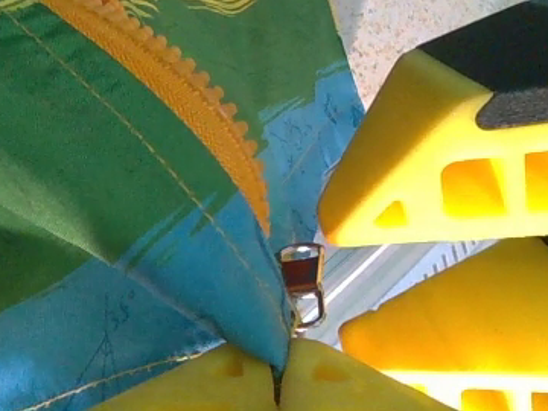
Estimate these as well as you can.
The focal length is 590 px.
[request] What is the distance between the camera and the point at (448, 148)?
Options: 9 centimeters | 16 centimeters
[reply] 9 centimeters
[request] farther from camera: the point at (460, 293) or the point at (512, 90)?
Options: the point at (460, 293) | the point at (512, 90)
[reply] the point at (460, 293)
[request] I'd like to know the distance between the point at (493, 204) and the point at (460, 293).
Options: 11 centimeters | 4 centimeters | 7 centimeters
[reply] 4 centimeters
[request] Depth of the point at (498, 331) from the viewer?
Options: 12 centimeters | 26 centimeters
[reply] 12 centimeters
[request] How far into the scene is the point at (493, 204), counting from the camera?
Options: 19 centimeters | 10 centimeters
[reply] 10 centimeters
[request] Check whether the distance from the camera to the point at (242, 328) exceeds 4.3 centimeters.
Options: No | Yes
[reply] Yes
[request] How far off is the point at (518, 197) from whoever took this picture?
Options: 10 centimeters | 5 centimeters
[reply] 10 centimeters
